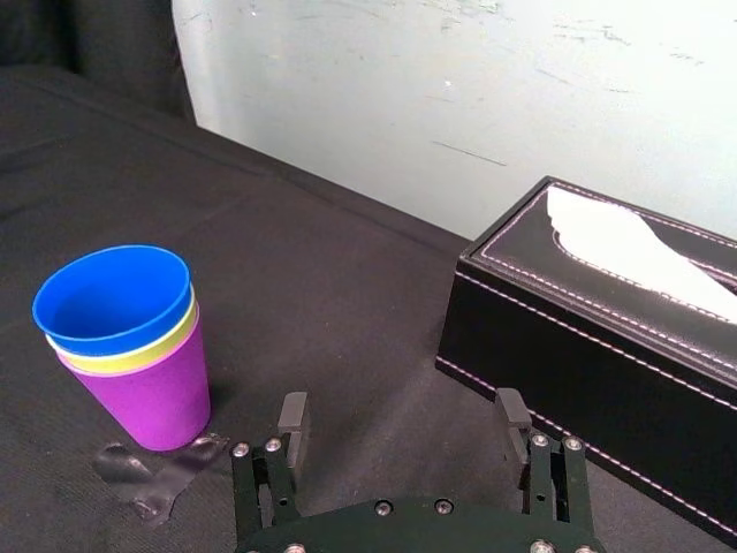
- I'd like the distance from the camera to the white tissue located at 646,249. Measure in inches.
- 9.2 in
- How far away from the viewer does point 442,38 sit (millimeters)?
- 599 mm
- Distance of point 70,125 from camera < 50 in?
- yes
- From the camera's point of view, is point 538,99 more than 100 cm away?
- no
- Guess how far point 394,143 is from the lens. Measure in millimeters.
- 737 mm
